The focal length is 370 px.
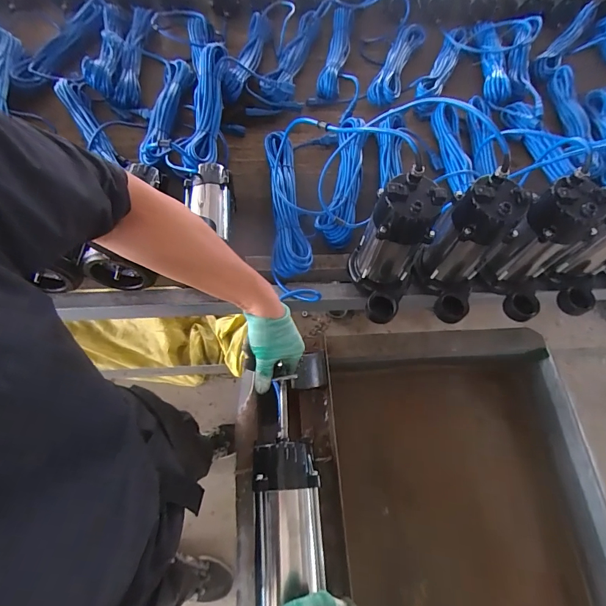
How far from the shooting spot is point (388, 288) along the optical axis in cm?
70.3

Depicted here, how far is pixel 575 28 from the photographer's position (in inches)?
40.89

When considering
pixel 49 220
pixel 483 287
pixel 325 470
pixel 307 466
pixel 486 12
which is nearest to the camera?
pixel 49 220

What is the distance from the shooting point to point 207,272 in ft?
1.551

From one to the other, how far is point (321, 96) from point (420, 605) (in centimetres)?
108.4

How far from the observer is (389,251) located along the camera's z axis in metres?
0.669

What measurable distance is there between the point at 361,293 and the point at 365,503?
41.2cm

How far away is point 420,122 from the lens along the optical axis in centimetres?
98.2

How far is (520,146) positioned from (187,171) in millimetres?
843

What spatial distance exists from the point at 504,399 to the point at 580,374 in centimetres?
101.2

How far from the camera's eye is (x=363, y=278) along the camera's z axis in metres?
0.693

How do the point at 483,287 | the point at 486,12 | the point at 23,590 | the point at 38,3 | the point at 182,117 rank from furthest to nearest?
1. the point at 486,12
2. the point at 38,3
3. the point at 182,117
4. the point at 483,287
5. the point at 23,590

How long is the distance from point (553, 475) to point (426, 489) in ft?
0.703

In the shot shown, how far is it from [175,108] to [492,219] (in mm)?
726

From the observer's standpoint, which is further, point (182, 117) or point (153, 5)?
point (153, 5)

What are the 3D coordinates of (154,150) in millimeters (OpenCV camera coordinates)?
(-295, -303, 725)

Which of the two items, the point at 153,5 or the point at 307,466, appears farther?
the point at 153,5

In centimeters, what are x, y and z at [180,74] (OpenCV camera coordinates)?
(-30.1, -56.2, 89.4)

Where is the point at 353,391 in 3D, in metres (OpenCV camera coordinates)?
(0.109, 0.193, 0.823)

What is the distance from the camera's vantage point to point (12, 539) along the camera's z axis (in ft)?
0.750

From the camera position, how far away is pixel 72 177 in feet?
1.056

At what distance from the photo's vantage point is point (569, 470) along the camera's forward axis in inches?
24.97

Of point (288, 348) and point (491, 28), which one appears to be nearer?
point (288, 348)
